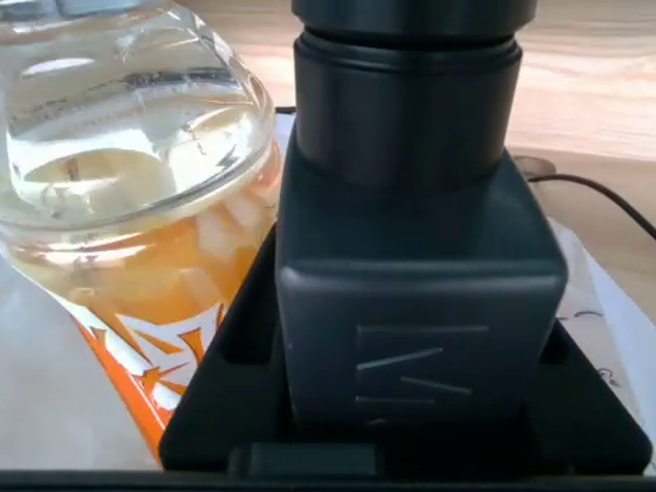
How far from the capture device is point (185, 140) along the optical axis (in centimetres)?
9.0

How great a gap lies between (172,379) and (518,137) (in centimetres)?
39.3

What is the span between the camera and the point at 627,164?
0.382 m

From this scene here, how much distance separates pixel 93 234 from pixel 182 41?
4.4cm

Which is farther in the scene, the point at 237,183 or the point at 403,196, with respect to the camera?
the point at 237,183

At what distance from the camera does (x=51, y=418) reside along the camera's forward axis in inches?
6.78

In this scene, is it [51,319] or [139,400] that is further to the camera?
[51,319]

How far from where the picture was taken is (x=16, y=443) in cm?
16.4

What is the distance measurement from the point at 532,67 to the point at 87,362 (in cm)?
38.7

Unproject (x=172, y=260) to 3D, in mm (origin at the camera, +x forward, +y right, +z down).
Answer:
(101, -34, 3)

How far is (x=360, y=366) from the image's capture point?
0.062 meters

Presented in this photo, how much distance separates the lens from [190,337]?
116mm

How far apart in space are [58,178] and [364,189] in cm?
5.6

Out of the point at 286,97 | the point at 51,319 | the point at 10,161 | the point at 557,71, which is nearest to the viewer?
the point at 10,161

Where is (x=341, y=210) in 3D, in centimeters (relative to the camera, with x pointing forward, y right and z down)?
(6.2, 0.2, -0.5)

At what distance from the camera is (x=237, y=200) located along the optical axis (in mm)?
108

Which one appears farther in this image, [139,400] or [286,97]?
[286,97]

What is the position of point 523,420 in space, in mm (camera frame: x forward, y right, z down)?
(70, 31, 27)

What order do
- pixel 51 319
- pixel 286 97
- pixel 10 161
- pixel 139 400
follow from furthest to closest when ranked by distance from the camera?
pixel 286 97
pixel 51 319
pixel 139 400
pixel 10 161

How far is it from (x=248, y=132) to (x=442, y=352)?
2.78 inches

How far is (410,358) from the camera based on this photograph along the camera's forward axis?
0.061 meters

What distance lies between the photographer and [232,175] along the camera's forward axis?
10.3 cm

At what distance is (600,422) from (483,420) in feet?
0.060
